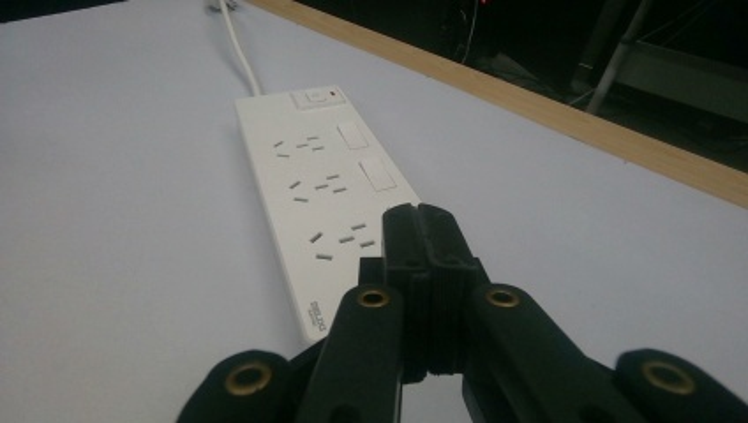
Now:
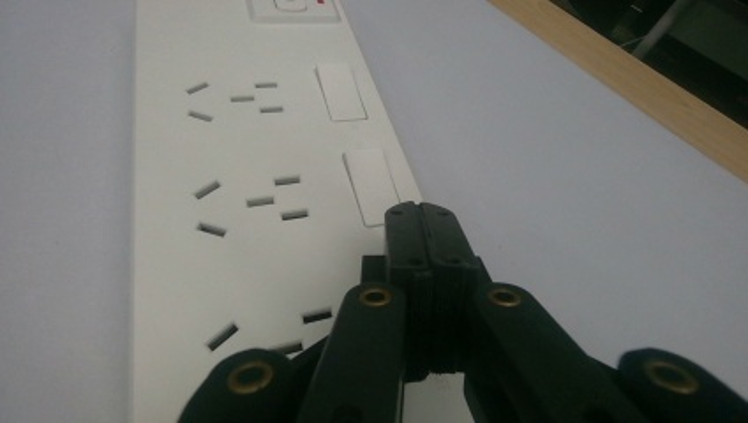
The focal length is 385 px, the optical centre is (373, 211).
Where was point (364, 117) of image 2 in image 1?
[367, 145]
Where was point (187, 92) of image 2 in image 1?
[274, 146]
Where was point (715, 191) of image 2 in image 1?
[596, 164]
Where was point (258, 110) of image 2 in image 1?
[311, 149]
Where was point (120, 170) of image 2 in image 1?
[239, 193]
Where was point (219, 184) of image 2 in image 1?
[300, 182]
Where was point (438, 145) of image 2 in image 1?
[414, 161]
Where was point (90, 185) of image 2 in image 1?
[226, 202]
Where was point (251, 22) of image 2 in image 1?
[297, 110]
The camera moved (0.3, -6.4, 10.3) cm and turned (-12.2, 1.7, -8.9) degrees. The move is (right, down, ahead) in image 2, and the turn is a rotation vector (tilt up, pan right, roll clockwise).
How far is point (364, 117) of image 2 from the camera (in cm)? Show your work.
Same point in image 1: (367, 145)
Lens distortion: small
Corrected for the turn = (367, 145) rotated by (12.2, -1.7, 8.9) degrees = (372, 55)
Parallax in y = 55 − 117 = -62 px
Pixels from centre = 55 − 211 = -156 px
Depth = (focal length × move down − pixels from centre × move ahead) ÷ parallax = (385 × (-6.4) − (-156) × 10.3) ÷ (-62) = (-2464 − (-1606.8)) ÷ (-62) = -857.2 ÷ (-62) = 13.8 cm
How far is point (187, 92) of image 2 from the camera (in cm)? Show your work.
Same point in image 1: (274, 146)
Lens distortion: small
Corrected for the turn = (274, 146) rotated by (12.2, -1.7, 8.9) degrees = (274, 39)
Parallax in x = 274 − 187 = 87 px
Pixels from centre = 274 − 373 = -99 px
Depth = (focal length × move right − pixels from centre × move ahead) ÷ parallax = (385 × 0.3 − (-99) × 10.3) ÷ 87 = (115.5 − (-1019.7)) ÷ 87 = 1135.2 ÷ 87 = 13.0 cm
